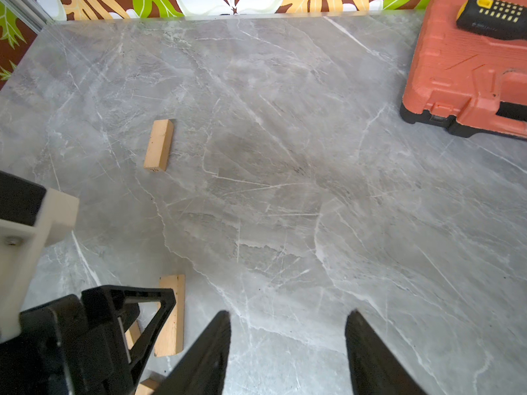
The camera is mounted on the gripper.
Does the end effector need a leftward or rightward shift to align with the yellow plank at pixel (156,157)?
1. left 2. right
Answer: 1
Tell me the gap between the fingertips and the screwdriver at pixel (497,19).
1. 34.5 cm 2. 20.8 cm
Answer: 1
how far do I still have to push forward to be even with the yellow plank at pixel (156,157)
1. 6.3 cm 2. 12.3 cm 3. 23.8 cm
Answer: 3
